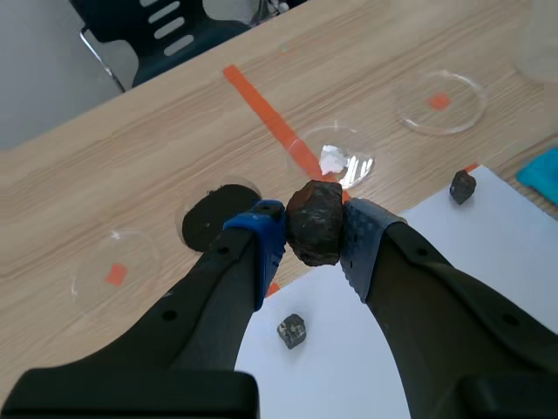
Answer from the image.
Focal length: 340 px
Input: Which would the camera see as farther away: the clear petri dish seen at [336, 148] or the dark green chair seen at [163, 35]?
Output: dark green chair
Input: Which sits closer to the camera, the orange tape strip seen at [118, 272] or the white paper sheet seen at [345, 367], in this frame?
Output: white paper sheet
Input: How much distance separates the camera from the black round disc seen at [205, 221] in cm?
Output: 33.9
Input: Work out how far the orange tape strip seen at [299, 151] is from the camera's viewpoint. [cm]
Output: 36.8
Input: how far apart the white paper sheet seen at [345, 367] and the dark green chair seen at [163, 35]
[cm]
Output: 111.8
